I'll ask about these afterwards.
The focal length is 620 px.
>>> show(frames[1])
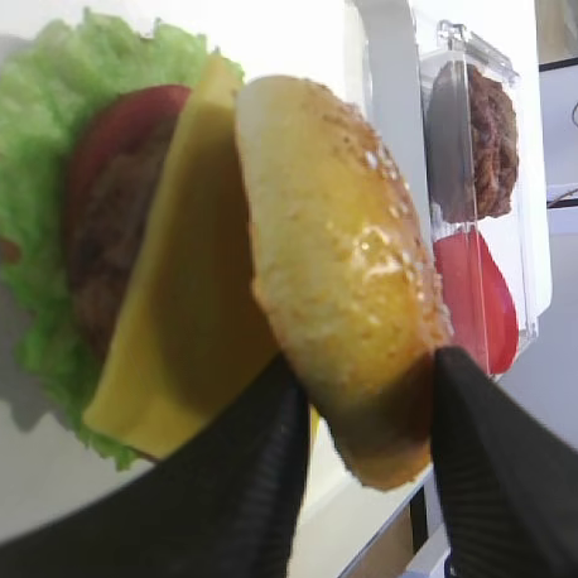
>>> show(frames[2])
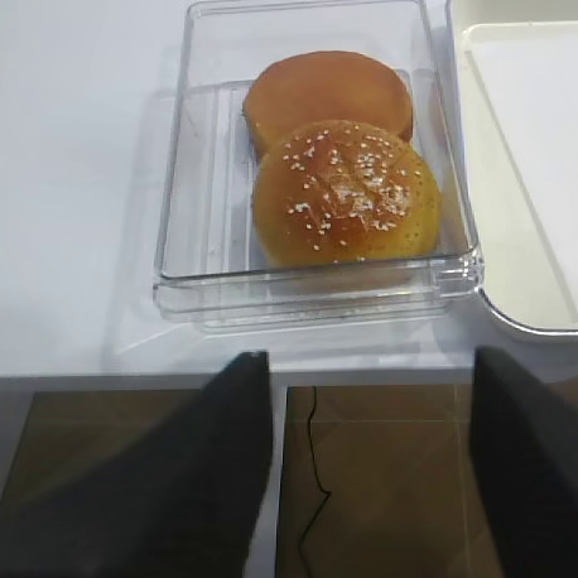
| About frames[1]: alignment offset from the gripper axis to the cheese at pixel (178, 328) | Left 3.7cm / up 1.6cm. |
